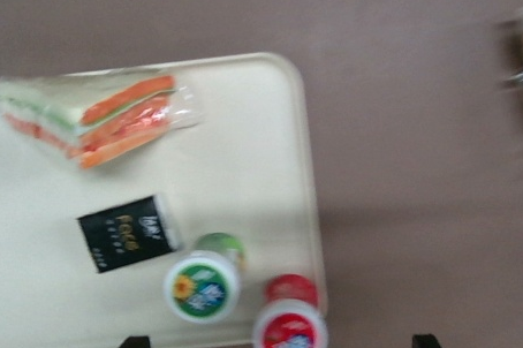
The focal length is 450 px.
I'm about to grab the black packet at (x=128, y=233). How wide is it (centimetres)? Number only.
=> 6.8
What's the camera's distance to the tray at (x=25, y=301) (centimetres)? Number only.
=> 42.3
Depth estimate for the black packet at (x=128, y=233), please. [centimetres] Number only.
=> 38.6
